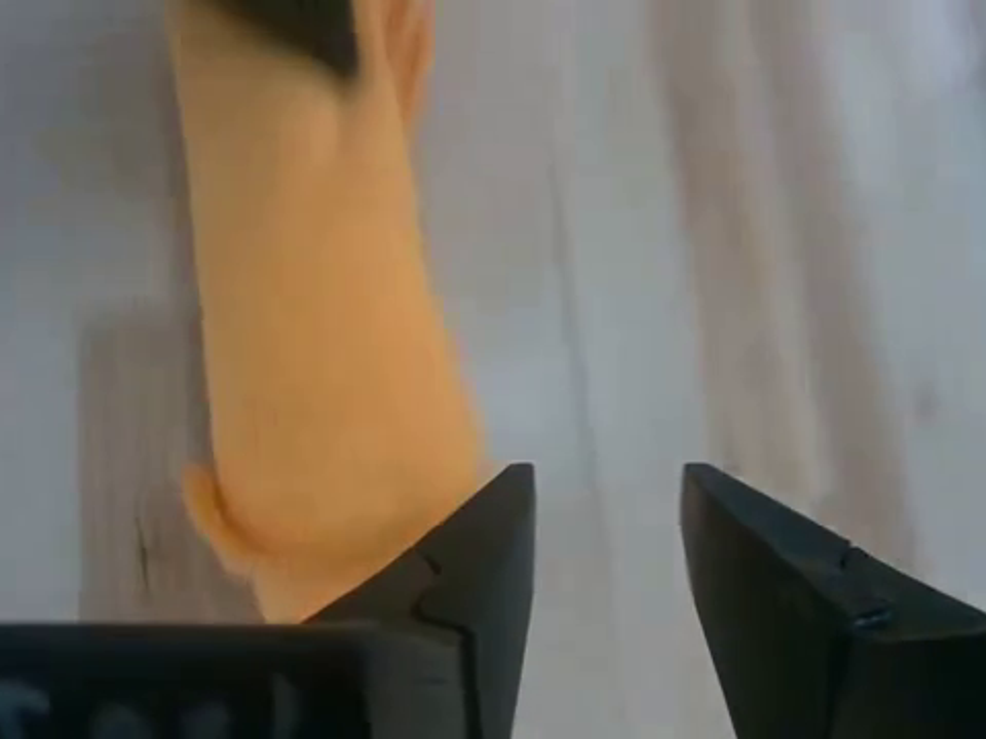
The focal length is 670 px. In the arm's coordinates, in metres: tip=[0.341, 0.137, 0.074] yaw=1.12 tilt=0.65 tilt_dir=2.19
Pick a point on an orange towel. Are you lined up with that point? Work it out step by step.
Orange towel: at (348, 442)
Spot straight below the gripper: (473, 495)
Error right in the image ≈ -0.038 m
Error up in the image ≈ 0.010 m
Image right, in the arm's axes = (cos(yaw), sin(yaw)) = (cos(1.12), sin(1.12)) = (0.436, 0.900)
Image up, in the arm's axes = (-sin(yaw), cos(yaw)) = (-0.900, 0.436)
Move = error right * image right + error up * image up = -0.038 * (0.436, 0.900) + 0.010 * (-0.900, 0.436) = (-0.026, -0.030) m
New position = tip + move = (0.341, 0.137) + (-0.026, -0.030) = (0.315, 0.107) m
Distance to move = sqrt((-0.026)^2 + (-0.030)^2) = 0.040 m
Lined up (within 0.02 m)? 0.040 >= 0.02, so no
